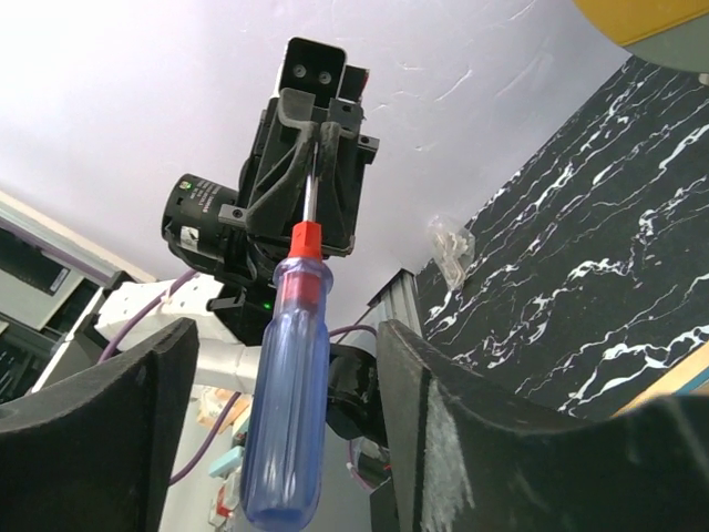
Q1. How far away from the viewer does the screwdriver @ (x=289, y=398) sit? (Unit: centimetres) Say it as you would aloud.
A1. Thirteen centimetres

